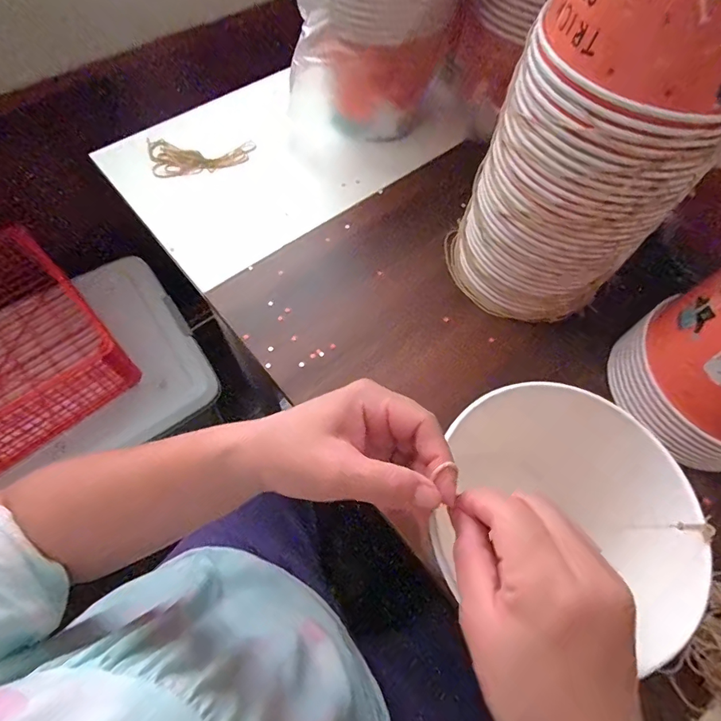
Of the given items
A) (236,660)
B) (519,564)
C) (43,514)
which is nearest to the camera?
(519,564)

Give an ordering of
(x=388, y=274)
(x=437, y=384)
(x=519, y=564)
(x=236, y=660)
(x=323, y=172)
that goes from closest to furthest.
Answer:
(x=519, y=564)
(x=236, y=660)
(x=437, y=384)
(x=388, y=274)
(x=323, y=172)

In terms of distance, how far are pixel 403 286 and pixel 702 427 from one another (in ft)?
0.997

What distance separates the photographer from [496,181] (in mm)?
387

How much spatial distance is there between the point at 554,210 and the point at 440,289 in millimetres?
156

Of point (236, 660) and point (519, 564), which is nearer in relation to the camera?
point (519, 564)

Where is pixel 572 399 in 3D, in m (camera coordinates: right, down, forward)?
(0.140, 0.026, 0.282)

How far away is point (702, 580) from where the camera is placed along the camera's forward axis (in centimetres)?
23.9

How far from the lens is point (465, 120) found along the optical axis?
0.597 m

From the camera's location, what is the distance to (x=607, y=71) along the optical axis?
10.55 inches

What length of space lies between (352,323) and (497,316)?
160mm

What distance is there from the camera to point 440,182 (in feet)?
1.824

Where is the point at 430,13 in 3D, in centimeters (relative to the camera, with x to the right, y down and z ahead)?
(8.1, -39.9, 48.9)

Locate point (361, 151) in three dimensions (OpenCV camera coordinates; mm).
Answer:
(1, -289, 588)

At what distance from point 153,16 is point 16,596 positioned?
94.8 cm

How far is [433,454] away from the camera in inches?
8.96

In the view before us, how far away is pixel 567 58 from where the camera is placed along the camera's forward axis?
28.6 cm

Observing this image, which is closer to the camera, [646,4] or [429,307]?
[646,4]

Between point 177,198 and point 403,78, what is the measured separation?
0.336 meters

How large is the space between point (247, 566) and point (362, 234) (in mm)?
414

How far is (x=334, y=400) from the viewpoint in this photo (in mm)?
240

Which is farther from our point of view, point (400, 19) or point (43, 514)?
point (400, 19)

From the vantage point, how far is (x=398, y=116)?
0.568 metres
